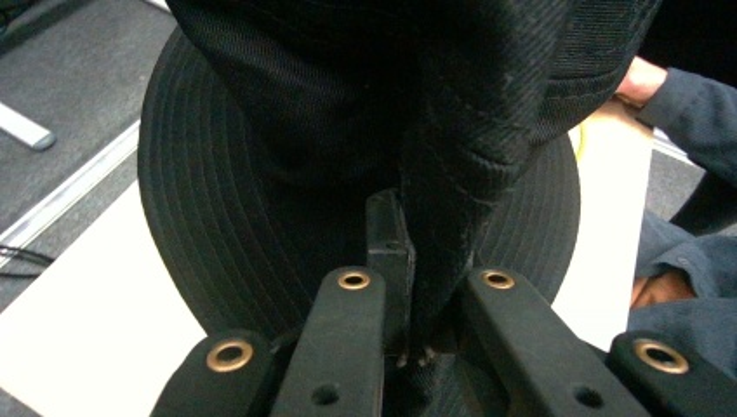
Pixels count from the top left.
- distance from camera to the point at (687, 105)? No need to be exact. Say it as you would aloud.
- Fifty centimetres.
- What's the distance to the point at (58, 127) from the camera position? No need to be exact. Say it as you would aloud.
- One hundred twenty-eight centimetres.
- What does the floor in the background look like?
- The floor is grey and looks like carpet.
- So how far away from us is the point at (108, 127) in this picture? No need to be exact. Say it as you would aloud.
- One hundred twenty-nine centimetres.
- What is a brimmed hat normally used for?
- It is worn on the head to shade the face from the sun.
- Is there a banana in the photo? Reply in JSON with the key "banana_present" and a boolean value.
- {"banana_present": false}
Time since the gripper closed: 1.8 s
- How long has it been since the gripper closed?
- It has been 1.8 s since the gripper closed.
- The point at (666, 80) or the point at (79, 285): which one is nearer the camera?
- The point at (79, 285).
